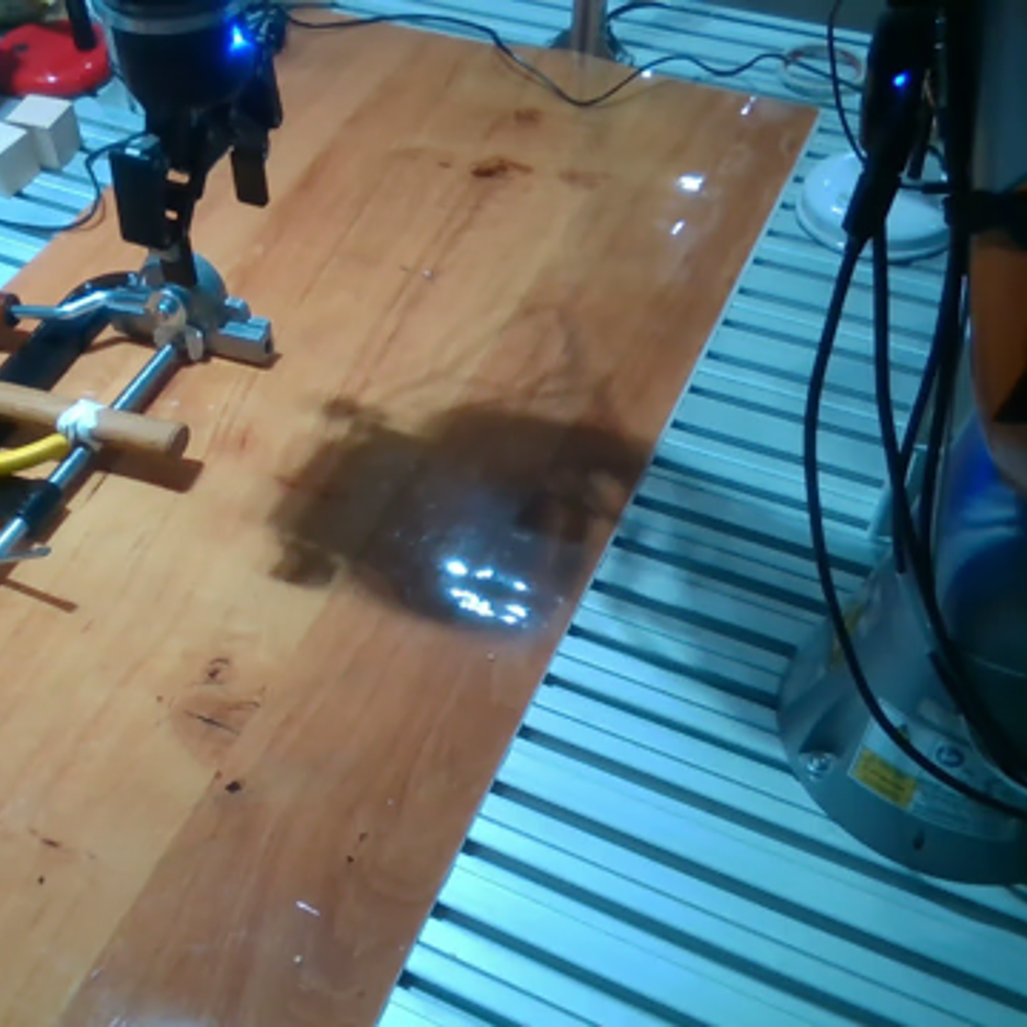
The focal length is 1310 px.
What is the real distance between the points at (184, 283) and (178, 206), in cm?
5.6
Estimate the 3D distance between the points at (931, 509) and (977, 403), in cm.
17.5
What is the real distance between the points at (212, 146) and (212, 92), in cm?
4.2
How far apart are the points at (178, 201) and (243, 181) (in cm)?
9.8
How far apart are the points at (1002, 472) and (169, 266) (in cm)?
47.8
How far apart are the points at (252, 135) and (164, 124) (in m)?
0.08
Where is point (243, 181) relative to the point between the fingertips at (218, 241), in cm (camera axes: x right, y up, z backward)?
1.5, 4.2, -1.5
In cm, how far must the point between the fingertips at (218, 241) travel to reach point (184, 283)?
4.9
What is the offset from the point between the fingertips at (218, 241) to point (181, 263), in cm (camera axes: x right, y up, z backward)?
-1.7, -2.3, 4.4
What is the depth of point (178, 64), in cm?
70.5
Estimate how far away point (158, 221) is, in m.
0.74
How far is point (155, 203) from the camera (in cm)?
73.8
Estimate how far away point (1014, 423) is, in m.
0.52
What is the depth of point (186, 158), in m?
0.76
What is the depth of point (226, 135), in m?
0.79
